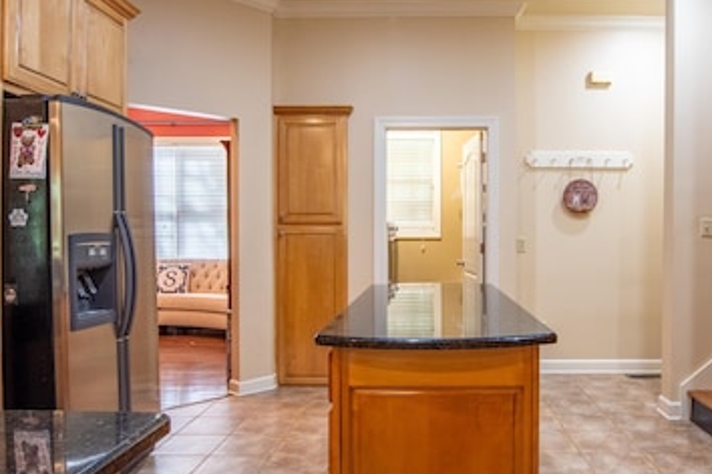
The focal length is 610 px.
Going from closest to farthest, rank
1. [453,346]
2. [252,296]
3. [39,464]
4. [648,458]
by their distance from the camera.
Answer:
[39,464]
[453,346]
[648,458]
[252,296]

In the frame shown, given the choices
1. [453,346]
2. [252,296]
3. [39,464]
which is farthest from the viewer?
[252,296]

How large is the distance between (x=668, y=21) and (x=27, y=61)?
11.6ft

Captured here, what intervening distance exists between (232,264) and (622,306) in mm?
3130

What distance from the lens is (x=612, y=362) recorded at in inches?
191

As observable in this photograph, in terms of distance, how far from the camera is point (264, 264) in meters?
4.74

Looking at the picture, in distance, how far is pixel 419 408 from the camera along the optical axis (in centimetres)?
180

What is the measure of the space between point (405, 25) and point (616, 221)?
2336 mm

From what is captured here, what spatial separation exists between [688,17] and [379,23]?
226 centimetres

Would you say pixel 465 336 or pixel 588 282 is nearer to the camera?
pixel 465 336

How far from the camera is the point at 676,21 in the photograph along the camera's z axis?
11.7ft

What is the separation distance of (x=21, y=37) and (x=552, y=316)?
4013mm

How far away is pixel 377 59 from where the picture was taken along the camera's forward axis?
15.7ft

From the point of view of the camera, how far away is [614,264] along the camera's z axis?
4.84 metres

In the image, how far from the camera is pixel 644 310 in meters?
4.81

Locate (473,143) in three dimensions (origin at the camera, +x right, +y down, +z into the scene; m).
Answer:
(0.99, -0.77, 4.97)

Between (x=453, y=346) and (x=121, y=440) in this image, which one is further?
(x=453, y=346)

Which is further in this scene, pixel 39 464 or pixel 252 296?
pixel 252 296

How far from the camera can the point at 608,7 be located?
15.1 ft

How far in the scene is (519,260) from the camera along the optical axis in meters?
4.91

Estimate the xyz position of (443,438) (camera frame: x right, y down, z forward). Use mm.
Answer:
(266, 598, 1788)

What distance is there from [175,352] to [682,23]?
5319 millimetres

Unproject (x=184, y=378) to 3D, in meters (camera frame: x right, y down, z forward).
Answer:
(-1.36, 1.15, 5.20)
